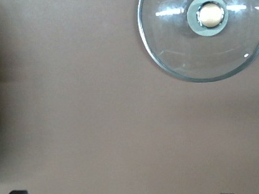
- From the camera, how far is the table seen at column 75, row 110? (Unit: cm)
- ~63.5 centimeters.
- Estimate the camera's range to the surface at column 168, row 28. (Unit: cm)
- ~58.6 centimeters.
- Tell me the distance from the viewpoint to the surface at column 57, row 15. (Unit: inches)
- ~23.3 inches.
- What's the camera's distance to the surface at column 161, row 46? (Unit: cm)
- ~59.5 centimeters.
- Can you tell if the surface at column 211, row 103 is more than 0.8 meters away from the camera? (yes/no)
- No.
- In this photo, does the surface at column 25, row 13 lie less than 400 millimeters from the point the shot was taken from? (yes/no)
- No.
